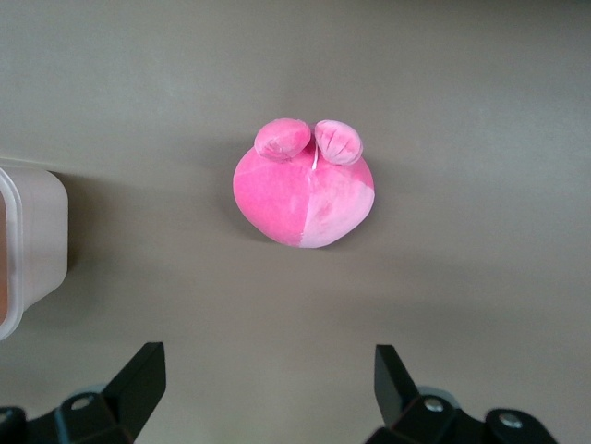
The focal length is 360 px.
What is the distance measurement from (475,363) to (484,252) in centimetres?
19.4

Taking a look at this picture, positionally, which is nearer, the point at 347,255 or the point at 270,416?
the point at 347,255

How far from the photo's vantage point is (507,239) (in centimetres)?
55.9

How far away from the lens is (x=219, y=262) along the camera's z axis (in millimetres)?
569

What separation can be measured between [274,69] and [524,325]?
569mm

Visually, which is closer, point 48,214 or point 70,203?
point 48,214

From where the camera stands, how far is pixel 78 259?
0.570 m

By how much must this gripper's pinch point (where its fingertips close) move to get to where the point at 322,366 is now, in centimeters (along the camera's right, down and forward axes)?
(5.3, 18.1, 43.7)

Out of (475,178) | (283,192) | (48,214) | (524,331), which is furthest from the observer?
(524,331)

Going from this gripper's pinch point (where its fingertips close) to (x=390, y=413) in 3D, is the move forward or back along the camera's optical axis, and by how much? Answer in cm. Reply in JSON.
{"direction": "back", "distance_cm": 2.5}

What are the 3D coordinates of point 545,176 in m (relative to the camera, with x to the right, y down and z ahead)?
(0.378, -0.072, 0.541)

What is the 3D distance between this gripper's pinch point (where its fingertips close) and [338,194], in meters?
0.274

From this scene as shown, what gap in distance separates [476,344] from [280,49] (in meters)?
0.560

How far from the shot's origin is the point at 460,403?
0.610 m

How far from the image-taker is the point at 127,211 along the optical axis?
1.821 feet

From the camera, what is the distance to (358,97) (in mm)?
523

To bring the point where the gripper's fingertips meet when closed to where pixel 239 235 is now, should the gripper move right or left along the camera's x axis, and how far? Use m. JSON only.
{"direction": "left", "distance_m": 0.080}

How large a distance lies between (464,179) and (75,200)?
0.603 m

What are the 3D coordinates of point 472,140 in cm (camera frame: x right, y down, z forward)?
(26.1, -12.5, 53.2)

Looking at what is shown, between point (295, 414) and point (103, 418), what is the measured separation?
58.4 cm

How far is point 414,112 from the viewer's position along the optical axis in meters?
0.526

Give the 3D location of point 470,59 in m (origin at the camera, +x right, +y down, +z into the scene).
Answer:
(0.250, -0.237, 0.512)

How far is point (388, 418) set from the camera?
0.140m

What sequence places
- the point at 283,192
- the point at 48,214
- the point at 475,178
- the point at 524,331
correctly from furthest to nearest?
1. the point at 524,331
2. the point at 475,178
3. the point at 48,214
4. the point at 283,192

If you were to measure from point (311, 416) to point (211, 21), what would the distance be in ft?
2.132

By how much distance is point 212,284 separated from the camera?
576 mm

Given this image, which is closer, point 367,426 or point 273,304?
point 273,304
